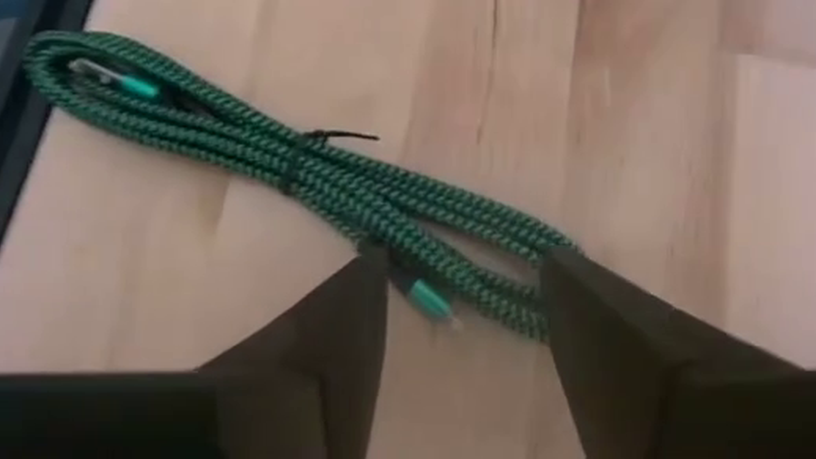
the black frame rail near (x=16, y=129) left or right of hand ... left
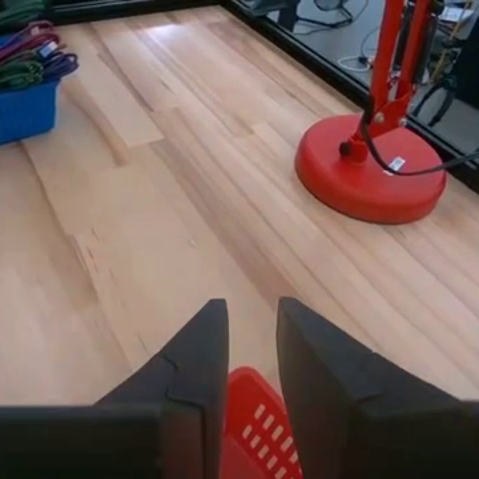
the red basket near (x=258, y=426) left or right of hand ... right
